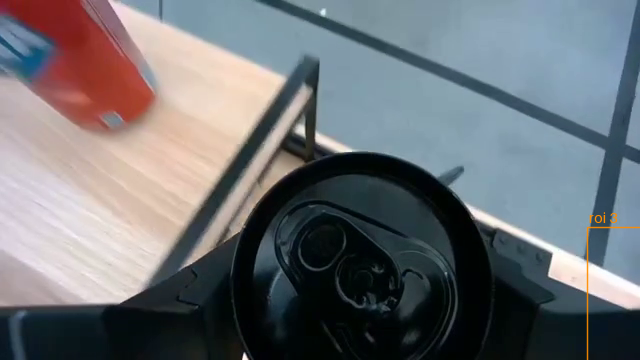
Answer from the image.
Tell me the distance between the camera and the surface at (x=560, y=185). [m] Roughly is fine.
1.37

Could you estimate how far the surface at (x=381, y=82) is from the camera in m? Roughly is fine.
1.53

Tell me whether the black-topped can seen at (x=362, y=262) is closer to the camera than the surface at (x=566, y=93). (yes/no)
Yes.

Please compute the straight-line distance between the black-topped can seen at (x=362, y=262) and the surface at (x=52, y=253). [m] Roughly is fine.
0.21

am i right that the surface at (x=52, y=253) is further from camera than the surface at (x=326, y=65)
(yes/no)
No.

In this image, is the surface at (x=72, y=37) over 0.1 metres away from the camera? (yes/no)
Yes.

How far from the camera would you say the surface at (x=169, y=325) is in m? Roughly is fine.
0.05

